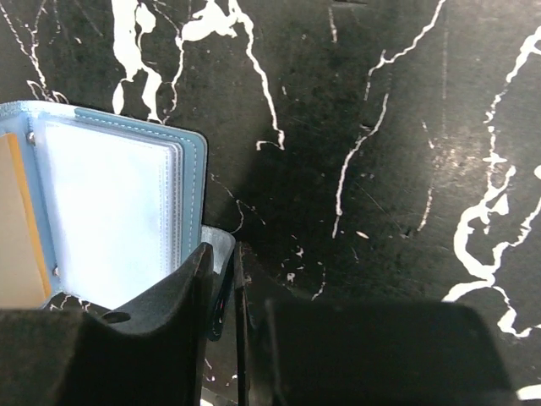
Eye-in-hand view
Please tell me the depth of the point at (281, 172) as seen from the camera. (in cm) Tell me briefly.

The range from the camera to the point at (281, 172) is 13.4cm.

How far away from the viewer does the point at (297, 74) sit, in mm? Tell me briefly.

Along the camera's viewing axis, the point at (297, 74) is 118mm out.

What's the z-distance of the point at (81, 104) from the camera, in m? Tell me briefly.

The estimated depth of the point at (81, 104) from the camera is 0.144m.

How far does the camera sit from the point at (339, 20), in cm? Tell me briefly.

The estimated depth of the point at (339, 20) from the camera is 10.8cm.

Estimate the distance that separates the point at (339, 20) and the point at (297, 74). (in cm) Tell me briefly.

The 3D distance between the point at (339, 20) and the point at (297, 74) comes to 1.9cm.

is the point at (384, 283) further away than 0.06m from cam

yep

